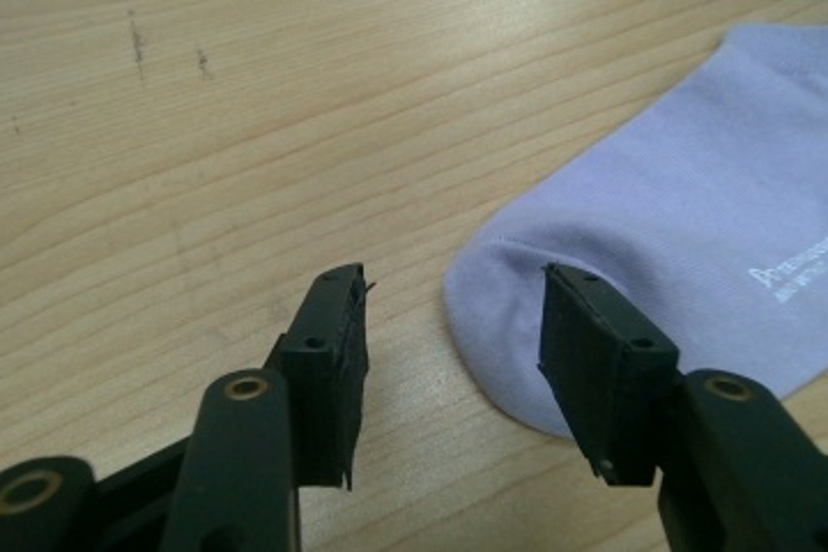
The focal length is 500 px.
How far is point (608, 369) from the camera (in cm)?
7.3
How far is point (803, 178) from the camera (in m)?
0.146
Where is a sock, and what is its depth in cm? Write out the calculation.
Location: (718, 208)
Endpoints: (625, 127), (818, 374)
Span in the image = √((818 − 625)² + (374 − 127)²) = 313 px
Actual span ≈ 8.4 cm
Distance = focal length × actual span ÷ span in the image = 500 × 8.4 ÷ 313 = 13.4 cm
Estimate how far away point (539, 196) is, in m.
0.144
